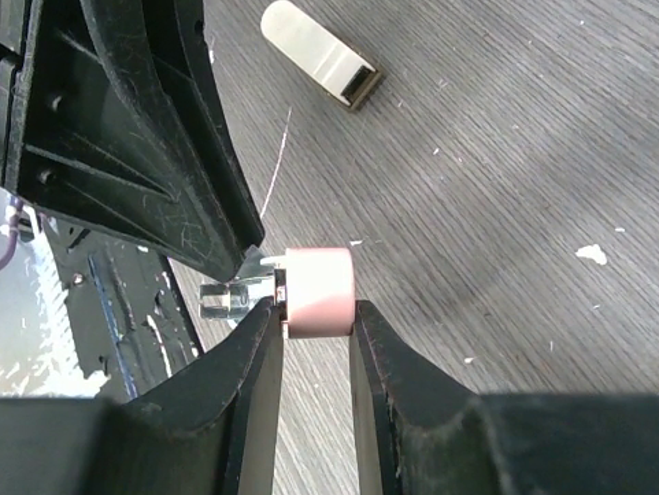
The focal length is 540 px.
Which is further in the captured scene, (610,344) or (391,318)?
(391,318)

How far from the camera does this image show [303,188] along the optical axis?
0.959 feet

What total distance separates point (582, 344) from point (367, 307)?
0.350ft

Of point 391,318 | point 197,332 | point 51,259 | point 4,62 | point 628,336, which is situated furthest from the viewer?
point 51,259

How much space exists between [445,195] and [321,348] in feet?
0.310

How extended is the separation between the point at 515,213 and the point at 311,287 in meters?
0.116

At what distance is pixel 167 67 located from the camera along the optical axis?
0.171m

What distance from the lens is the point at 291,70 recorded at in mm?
318

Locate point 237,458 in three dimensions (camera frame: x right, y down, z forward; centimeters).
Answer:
(-1.3, 3.1, 7.9)

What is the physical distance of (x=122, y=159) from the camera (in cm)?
17.4

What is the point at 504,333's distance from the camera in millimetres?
213

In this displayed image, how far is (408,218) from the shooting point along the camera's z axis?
250 mm

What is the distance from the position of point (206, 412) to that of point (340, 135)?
23.0 centimetres

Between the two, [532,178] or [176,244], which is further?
[532,178]

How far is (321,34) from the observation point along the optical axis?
25.9 cm

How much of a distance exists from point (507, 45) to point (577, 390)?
14.8 centimetres

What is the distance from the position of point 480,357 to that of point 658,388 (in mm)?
62

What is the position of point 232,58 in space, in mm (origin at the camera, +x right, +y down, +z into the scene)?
(-64, -125, 354)

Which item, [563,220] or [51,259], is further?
[51,259]

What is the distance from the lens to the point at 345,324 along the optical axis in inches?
5.63

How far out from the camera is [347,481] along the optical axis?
0.241m

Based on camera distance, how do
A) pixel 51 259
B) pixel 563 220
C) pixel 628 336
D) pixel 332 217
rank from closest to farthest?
pixel 628 336 → pixel 563 220 → pixel 332 217 → pixel 51 259

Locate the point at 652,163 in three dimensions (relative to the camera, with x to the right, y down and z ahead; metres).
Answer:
(0.117, -0.030, 0.195)
